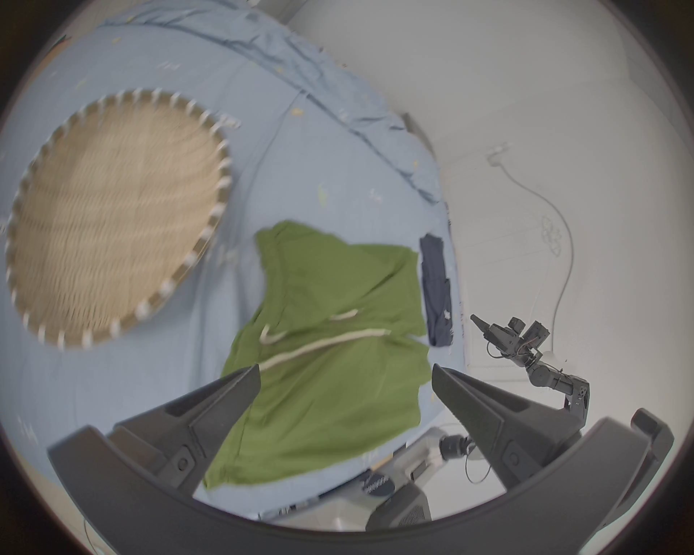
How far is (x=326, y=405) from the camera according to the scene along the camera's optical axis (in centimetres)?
24.4

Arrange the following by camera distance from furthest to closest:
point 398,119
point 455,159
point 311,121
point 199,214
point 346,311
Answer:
point 455,159, point 398,119, point 311,121, point 346,311, point 199,214

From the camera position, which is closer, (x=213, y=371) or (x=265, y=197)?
(x=213, y=371)

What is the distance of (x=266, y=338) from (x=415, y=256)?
0.52 meters

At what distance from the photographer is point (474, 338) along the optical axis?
0.85 m

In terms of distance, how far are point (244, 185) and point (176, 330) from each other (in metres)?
0.22

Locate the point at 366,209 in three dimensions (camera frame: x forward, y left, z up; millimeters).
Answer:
(455, -48, 173)

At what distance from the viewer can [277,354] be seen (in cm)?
21.8

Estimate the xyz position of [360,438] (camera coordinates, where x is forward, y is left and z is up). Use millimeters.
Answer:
(281, -25, -296)

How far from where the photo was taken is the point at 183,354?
0.16 meters

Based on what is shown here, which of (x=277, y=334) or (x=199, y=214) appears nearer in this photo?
(x=199, y=214)

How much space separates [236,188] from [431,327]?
0.63 meters

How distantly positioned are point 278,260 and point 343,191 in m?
0.26

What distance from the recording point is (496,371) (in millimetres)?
713

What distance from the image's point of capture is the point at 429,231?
76.4 cm

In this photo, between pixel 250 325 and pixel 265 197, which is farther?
pixel 265 197

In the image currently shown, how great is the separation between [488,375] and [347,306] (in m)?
0.93

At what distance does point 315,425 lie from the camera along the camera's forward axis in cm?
22.3

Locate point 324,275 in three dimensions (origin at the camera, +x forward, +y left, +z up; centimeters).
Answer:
(28.7, 3.5, 0.5)

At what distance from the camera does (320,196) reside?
35.3cm

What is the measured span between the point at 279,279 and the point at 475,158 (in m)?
1.53

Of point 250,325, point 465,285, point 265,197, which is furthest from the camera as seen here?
point 465,285

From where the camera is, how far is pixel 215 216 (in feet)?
0.48
